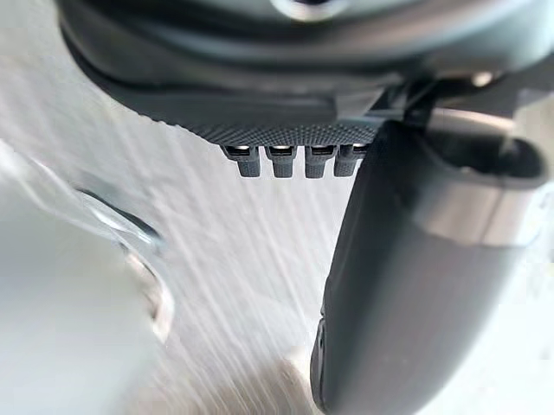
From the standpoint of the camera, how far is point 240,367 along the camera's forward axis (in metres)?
0.718

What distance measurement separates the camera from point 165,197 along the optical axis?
56.9 centimetres

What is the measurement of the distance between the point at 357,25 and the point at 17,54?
67.3 cm

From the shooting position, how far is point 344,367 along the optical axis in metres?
0.063

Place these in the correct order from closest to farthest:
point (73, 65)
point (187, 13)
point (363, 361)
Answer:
point (187, 13) → point (363, 361) → point (73, 65)

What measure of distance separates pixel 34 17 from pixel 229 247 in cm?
56.4

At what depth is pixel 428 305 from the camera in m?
0.052

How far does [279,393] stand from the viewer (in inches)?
31.10

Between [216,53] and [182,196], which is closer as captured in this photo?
[216,53]

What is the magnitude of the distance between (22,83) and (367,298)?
0.673 meters

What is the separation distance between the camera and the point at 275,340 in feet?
2.478

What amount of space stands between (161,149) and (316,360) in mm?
581

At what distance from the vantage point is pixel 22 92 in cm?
44.3

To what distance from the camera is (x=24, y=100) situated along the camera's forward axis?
0.446 metres

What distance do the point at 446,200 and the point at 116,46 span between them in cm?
6.3

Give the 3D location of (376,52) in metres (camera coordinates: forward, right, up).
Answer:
(0.043, 0.015, 0.028)

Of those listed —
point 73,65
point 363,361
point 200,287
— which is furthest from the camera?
point 200,287

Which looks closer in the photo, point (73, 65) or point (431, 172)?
point (431, 172)

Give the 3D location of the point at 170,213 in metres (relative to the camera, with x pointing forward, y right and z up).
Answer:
(0.578, -0.267, 0.018)

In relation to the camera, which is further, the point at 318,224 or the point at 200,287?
the point at 318,224

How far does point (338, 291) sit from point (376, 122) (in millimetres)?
40

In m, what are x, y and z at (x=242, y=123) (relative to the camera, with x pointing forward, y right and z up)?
(0.066, -0.012, 0.025)

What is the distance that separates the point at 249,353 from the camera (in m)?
0.724
